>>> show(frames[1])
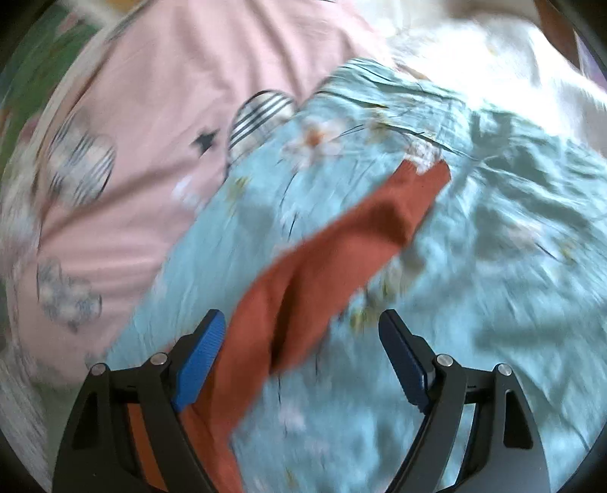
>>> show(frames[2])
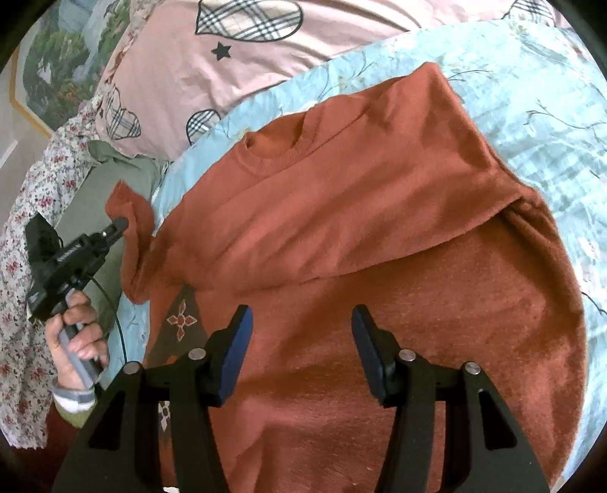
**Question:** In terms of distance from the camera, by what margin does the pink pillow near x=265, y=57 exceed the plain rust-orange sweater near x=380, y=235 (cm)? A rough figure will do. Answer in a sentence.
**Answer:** My estimate is 16 cm.

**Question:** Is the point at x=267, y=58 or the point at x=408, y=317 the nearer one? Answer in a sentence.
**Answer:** The point at x=408, y=317 is closer to the camera.

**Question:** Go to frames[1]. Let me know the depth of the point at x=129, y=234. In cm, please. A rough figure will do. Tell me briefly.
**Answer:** Close to 36 cm.

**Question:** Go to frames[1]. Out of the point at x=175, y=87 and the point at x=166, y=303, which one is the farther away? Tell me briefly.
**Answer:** The point at x=166, y=303, by depth.

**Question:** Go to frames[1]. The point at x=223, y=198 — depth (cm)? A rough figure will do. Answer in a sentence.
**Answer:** Its depth is about 35 cm.

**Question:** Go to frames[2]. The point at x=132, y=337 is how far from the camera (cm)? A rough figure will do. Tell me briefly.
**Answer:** Looks like 34 cm.

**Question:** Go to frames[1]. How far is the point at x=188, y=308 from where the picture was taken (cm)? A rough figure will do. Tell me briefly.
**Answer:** Approximately 32 cm.

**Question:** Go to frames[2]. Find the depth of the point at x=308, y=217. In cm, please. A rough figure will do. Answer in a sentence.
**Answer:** Its depth is about 22 cm.

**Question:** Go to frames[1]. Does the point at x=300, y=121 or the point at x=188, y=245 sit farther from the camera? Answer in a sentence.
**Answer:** It's the point at x=188, y=245.

